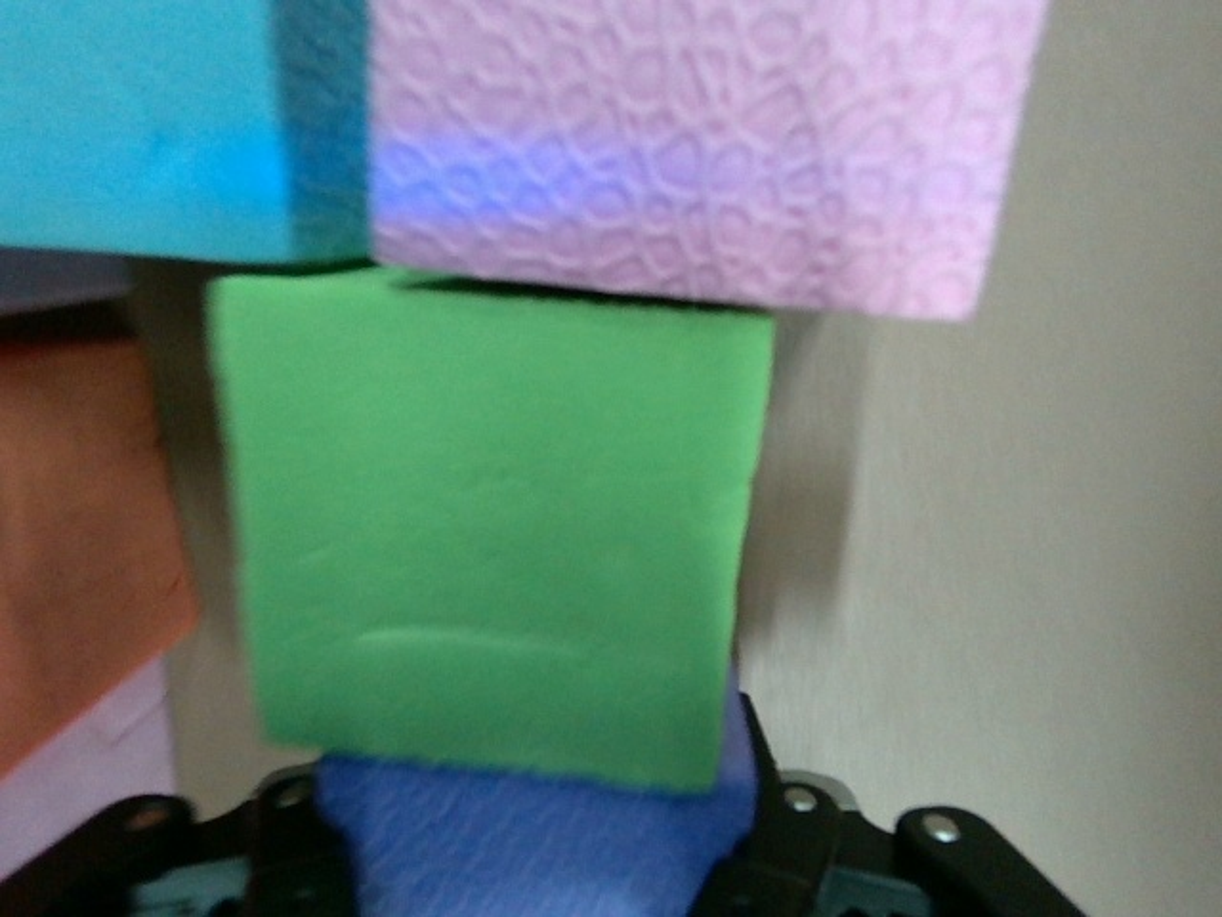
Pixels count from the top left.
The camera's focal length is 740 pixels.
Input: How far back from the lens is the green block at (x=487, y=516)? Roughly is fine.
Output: roughly 81 mm
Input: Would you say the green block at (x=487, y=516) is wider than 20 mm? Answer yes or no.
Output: yes
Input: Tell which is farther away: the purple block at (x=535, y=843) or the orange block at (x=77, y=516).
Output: the orange block
